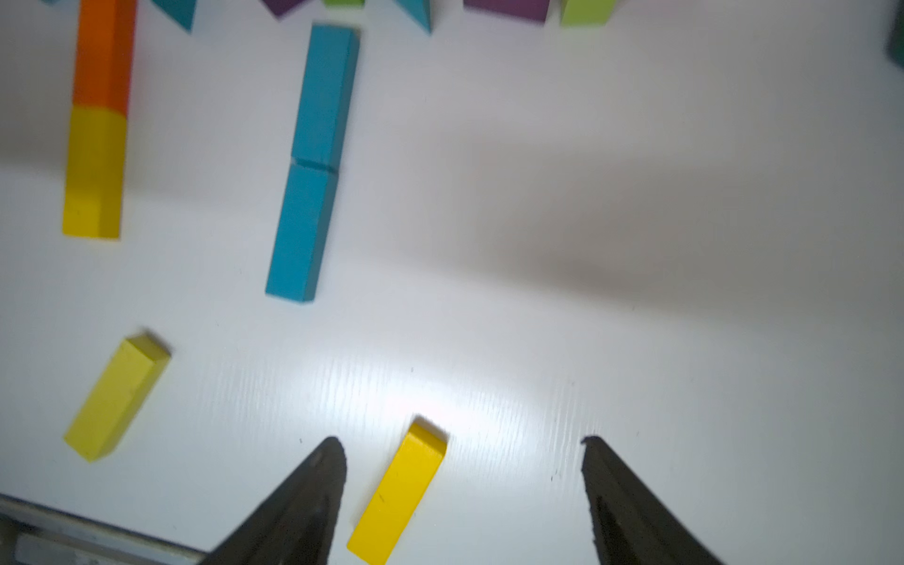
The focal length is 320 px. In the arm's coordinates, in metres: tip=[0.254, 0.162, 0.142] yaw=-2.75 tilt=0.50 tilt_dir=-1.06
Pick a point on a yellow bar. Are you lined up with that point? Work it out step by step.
Yellow bar: pixel (419, 456)
Spot straight below the gripper: (471, 358)
Error right in the picture ≈ -0.036 m
Error up in the picture ≈ -0.061 m
Picture right, in the arm's axes = (cos(yaw), sin(yaw)) = (cos(-2.75), sin(-2.75)) = (-0.924, -0.382)
Picture up, in the arm's axes = (-sin(yaw), cos(yaw)) = (0.382, -0.924)
Move = error right × picture right + error up × picture up = -0.036 × (-0.924, -0.382) + (-0.061) × (0.382, -0.924) = (0.010, 0.070) m
New position = tip + move = (0.254, 0.162) + (0.010, 0.070) = (0.264, 0.232) m
Distance to move = √(0.010² + 0.070²) = 0.071 m
Lined up (within 0.02 m)? 0.071 ≥ 0.02, so no
